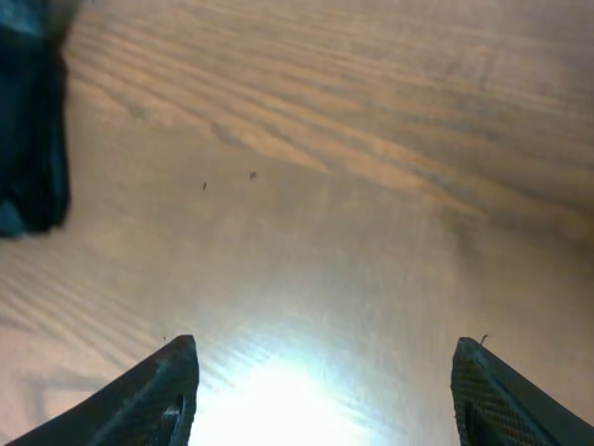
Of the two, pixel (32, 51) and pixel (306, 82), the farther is pixel (32, 51).
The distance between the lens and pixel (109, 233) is 31.6 centimetres.
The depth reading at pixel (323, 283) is 26.0 centimetres.
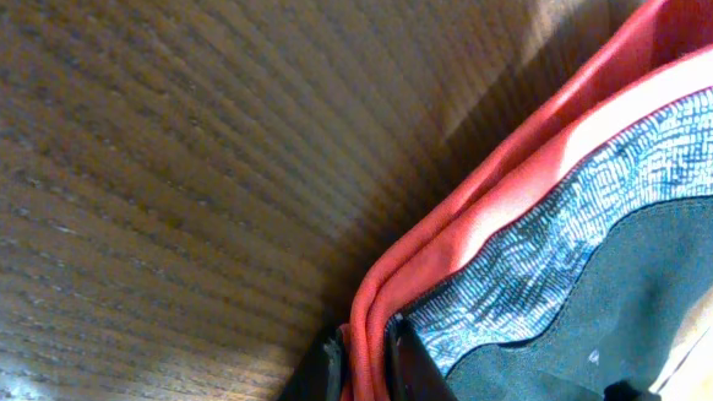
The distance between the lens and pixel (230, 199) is 6.9 centimetres.
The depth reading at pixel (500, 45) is 8.7 centimetres.
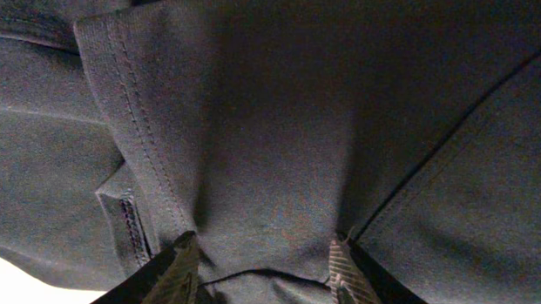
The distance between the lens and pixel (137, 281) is 6.1 centimetres.
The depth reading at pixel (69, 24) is 8.4 centimetres.
